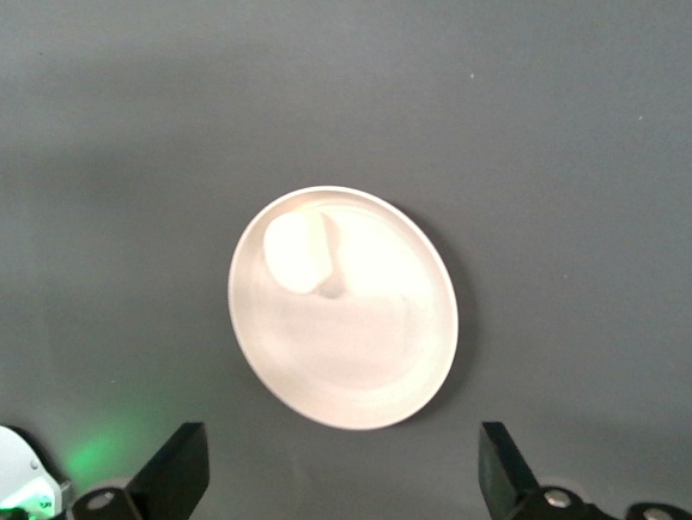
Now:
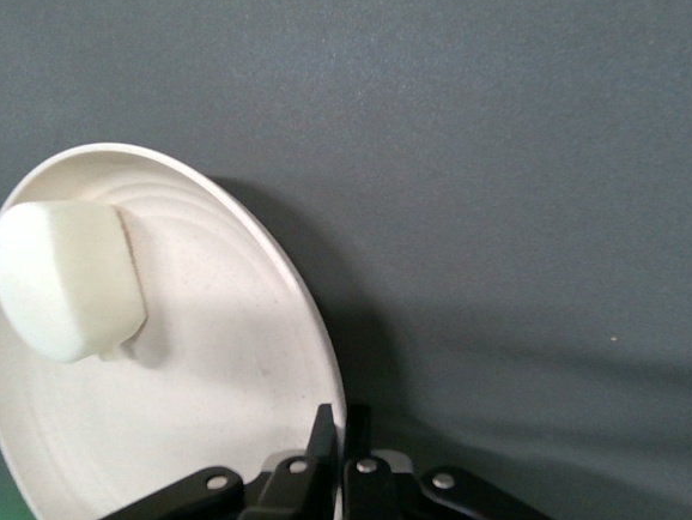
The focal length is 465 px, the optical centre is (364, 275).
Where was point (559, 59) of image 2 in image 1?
[541, 168]
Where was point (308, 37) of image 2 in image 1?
[426, 144]
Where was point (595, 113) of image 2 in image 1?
[554, 191]
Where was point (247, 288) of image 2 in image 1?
[388, 260]
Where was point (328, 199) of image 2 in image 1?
[433, 219]
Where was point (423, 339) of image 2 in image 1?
[478, 283]
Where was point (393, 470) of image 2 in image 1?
on the gripper
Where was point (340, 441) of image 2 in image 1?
on the gripper
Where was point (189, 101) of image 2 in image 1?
[356, 166]
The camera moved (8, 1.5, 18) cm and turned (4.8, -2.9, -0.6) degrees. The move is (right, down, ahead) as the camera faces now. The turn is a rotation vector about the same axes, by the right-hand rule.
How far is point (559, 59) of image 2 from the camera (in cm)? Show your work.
Match in image 1: (541, 168)
Lens distortion: small
With the camera's turn undone = (541, 168) rotated by (-4.8, 2.9, 0.6) degrees = (566, 209)
Disparity in y = 209 - 59 = 150 px
Pixels from centre = 209 - 275 = -66 px
Depth = (focal length * move down - pixels from centre * move ahead) / disparity = (465 * 1.5 - (-66) * 18) / 150 = (697.5 - (-1188)) / 150 = 1885.5 / 150 = 12.6 cm
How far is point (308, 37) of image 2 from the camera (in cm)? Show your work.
Match in image 1: (426, 144)
Lens distortion: small
With the camera's turn undone = (426, 144) rotated by (-4.8, 2.9, 0.6) degrees = (450, 185)
Disparity in y = 185 - 37 = 148 px
Pixels from centre = 185 - 275 = -90 px
Depth = (focal length * move down - pixels from centre * move ahead) / disparity = (465 * 1.5 - (-90) * 18) / 148 = (697.5 - (-1620)) / 148 = 2317.5 / 148 = 15.7 cm
